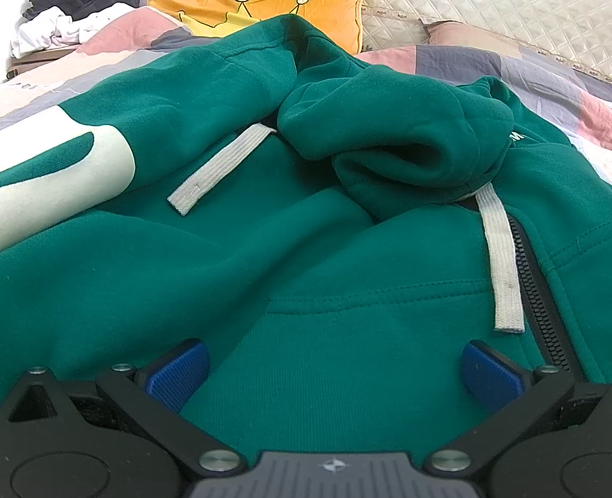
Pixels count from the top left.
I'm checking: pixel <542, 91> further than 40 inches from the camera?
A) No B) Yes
A)
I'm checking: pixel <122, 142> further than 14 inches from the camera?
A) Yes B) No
B)
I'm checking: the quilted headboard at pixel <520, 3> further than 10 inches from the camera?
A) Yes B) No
A)
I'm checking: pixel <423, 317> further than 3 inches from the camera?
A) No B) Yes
B)
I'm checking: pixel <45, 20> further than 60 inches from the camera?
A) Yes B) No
B)
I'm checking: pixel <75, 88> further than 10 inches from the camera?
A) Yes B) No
A)
